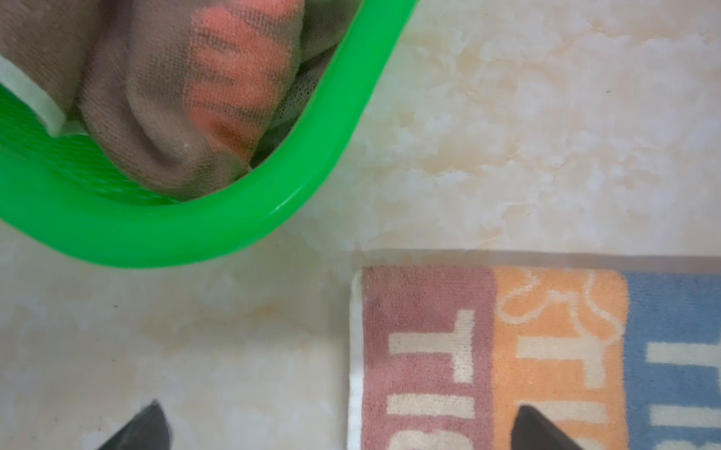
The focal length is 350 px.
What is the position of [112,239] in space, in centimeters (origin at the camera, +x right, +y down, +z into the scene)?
(-6.8, 0.4, 9.2)

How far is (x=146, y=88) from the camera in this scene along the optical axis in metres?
0.125

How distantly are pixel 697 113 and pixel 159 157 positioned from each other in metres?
0.282

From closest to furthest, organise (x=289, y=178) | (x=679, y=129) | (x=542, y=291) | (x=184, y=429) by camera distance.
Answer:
1. (x=289, y=178)
2. (x=184, y=429)
3. (x=542, y=291)
4. (x=679, y=129)

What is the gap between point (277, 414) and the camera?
17.5 centimetres

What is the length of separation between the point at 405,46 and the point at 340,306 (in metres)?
0.148

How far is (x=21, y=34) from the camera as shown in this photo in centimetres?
9.4

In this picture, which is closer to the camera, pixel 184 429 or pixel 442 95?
pixel 184 429

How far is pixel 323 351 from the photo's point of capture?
18.1cm

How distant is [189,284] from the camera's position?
184mm

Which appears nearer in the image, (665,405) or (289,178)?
(289,178)

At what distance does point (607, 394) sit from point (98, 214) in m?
0.230

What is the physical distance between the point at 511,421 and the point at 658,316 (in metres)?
0.091

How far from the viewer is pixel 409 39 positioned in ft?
0.705

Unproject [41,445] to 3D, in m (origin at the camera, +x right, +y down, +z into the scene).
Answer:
(-0.160, 0.104, 0.166)

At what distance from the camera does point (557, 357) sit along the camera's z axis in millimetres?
186

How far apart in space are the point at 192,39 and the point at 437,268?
14.7 centimetres

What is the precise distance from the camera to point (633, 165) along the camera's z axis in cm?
20.7

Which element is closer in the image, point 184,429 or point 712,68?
point 184,429

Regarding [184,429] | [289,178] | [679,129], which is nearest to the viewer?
[289,178]

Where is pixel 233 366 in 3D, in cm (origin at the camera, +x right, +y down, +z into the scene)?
(-6.6, 6.8, 17.8)

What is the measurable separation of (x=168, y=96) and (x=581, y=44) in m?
0.229

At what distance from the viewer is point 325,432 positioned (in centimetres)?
17.5
